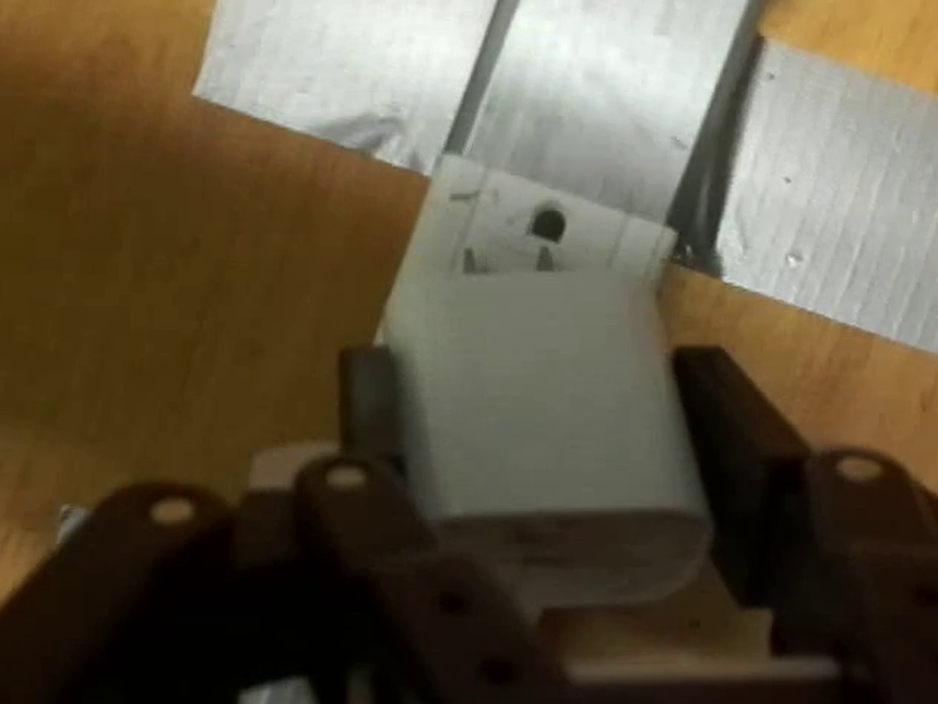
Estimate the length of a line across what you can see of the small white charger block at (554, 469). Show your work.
True size ≈ 5.1 cm
Endpoints: (523, 273), (576, 606)
Size in pixels = √((576 − 523)² + (606 − 273)²) = 337 px
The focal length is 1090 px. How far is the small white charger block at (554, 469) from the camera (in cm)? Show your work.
Depth = focal length × true size / size in pixels = 1090 × 5.1 / 337 = 16.5 cm
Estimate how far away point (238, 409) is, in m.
0.218
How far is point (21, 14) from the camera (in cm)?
22.0
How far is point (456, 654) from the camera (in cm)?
8.7
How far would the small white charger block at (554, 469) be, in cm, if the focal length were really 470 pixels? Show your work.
Depth = focal length × true size / size in pixels = 470 × 5.1 / 337 = 7.1 cm
